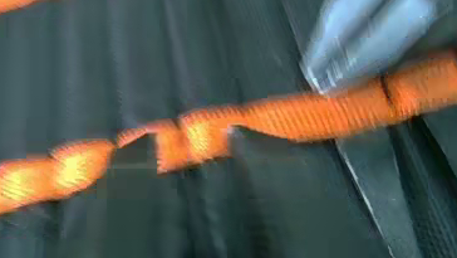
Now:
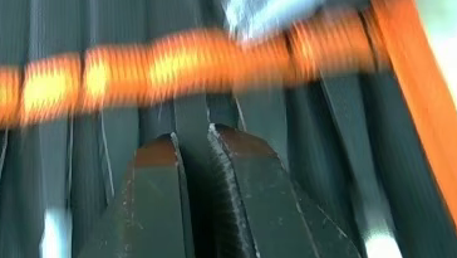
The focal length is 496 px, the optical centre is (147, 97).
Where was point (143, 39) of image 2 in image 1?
[236, 100]
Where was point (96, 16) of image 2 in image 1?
[184, 82]
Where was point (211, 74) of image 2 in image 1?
[314, 133]
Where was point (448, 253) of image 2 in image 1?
out of view
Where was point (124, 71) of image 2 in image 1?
[221, 135]
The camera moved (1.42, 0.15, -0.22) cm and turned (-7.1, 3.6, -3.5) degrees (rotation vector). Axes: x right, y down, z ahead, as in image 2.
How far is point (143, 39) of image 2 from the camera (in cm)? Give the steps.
Match in image 1: (236, 100)
Lens distortion: small
Corrected for the turn = (236, 100) rotated by (7.1, -3.6, 3.5) degrees = (206, 43)
Disparity in x = 206 - 143 = 63 px
Pixels from centre = 206 - 147 = 59 px
Depth = (focal length × move right - pixels from centre × move ahead) / disparity = (496 × 1.42 - 59 × (-0.22)) / 63 = (704.32 - (-12.98)) / 63 = 717.3 / 63 = 11.4 cm
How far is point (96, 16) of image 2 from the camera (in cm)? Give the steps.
Match in image 1: (184, 82)
Lens distortion: small
Corrected for the turn = (184, 82) rotated by (7.1, -3.6, 3.5) degrees = (156, 21)
Disparity in x = 156 - 96 = 60 px
Pixels from centre = 156 - 147 = 9 px
Depth = (focal length × move right - pixels from centre × move ahead) / disparity = (496 × 1.42 - 9 × (-0.22)) / 60 = (704.32 - (-1.98)) / 60 = 706.3 / 60 = 11.8 cm
